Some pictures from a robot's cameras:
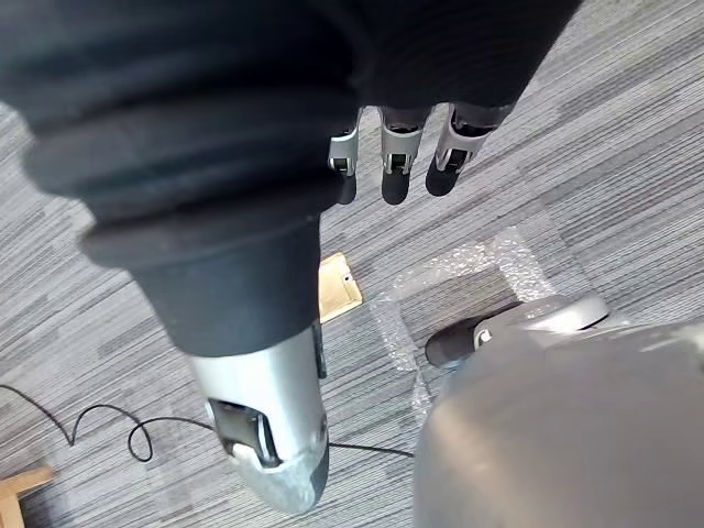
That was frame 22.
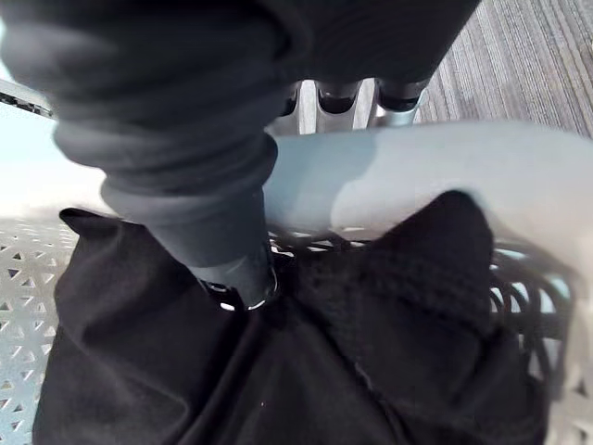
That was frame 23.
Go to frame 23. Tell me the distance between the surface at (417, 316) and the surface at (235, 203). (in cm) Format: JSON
{"value_cm": 5.3}
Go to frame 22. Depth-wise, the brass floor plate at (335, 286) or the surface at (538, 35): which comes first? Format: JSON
{"value": "surface at (538, 35)"}
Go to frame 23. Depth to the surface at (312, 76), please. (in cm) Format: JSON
{"value_cm": 6.0}
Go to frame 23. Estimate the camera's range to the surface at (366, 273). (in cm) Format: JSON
{"value_cm": 7.3}
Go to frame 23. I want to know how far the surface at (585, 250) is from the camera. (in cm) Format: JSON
{"value_cm": 6.9}
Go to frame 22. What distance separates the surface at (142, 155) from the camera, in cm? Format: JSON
{"value_cm": 4.4}
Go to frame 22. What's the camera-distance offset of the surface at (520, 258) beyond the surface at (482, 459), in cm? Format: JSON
{"value_cm": 46.1}
